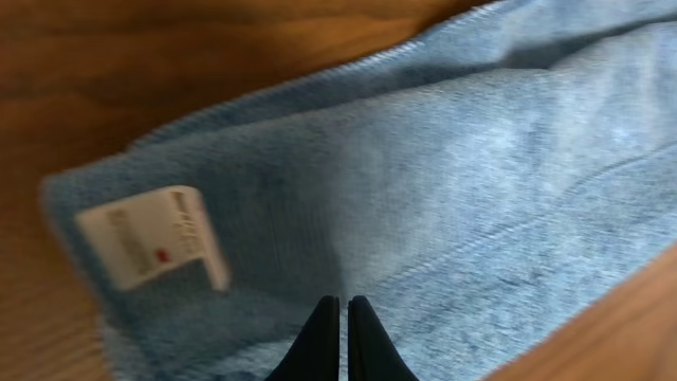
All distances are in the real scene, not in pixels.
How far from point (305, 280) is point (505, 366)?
101 mm

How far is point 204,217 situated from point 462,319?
0.09m

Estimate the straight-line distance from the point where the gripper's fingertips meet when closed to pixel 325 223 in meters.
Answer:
0.03

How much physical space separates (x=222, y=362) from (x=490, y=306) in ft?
0.30

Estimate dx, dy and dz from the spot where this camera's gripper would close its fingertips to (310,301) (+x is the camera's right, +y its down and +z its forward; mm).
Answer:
(-8, -2, 5)

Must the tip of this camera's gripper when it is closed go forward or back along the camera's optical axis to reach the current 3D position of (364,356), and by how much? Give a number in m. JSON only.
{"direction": "back", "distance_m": 0.033}

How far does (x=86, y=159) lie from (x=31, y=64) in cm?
2.8

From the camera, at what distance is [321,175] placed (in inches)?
3.67

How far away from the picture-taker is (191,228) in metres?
0.08

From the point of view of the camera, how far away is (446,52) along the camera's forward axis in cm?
12.2

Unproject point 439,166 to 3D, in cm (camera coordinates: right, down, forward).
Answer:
(3.0, -0.8, 10.5)

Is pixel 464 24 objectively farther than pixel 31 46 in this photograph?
Yes

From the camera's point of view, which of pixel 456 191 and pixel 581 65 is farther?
pixel 581 65

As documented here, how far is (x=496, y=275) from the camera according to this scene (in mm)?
125

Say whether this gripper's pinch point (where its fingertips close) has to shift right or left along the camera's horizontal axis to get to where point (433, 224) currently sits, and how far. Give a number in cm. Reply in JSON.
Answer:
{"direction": "right", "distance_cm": 3.0}

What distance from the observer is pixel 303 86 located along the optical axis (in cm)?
10.9

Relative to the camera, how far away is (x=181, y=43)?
0.336 ft

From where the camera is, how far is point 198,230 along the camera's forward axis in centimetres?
8.4

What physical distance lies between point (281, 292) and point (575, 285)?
11.9 cm

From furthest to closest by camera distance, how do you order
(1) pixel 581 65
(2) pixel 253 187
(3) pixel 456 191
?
(1) pixel 581 65, (3) pixel 456 191, (2) pixel 253 187

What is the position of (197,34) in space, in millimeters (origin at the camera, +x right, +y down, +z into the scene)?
(-44, -48, 104)

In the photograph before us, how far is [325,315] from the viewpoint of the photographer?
79 millimetres

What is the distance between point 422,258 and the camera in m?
0.11

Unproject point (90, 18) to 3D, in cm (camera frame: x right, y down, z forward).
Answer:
(-7.0, -4.8, 9.5)

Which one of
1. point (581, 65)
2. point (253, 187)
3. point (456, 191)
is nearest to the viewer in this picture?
point (253, 187)

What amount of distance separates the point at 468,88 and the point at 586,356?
0.14 metres
